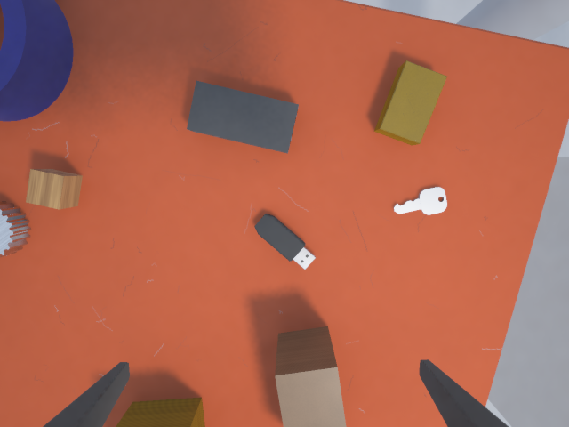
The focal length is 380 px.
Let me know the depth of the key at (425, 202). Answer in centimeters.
27.2 centimeters.
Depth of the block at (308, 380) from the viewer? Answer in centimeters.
22.9 centimeters from the camera.
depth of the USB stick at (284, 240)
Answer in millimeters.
It's about 272 millimeters away.
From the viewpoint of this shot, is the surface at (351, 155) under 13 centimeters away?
nope
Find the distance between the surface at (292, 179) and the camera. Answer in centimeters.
Maybe 27.5 centimeters.
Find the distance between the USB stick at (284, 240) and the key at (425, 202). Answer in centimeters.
Around 10.5 centimeters, point to point.
